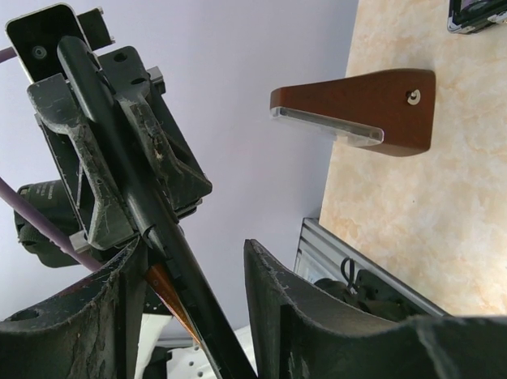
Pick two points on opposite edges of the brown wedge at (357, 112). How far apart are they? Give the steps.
True size ≈ 20.5 cm
Endpoints: (271, 112), (433, 112)
Apparent size = 433 - 271 = 162 px
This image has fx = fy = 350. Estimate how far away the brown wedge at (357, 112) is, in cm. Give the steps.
Depth = focal length · true size / apparent size = 350 · 20.5 / 162 = 44.3 cm
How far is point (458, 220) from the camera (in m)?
0.403
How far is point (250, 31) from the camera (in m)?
0.627
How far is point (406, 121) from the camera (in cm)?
43.7
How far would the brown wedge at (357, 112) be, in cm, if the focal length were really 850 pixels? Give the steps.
Depth = focal length · true size / apparent size = 850 · 20.5 / 162 = 107.6 cm
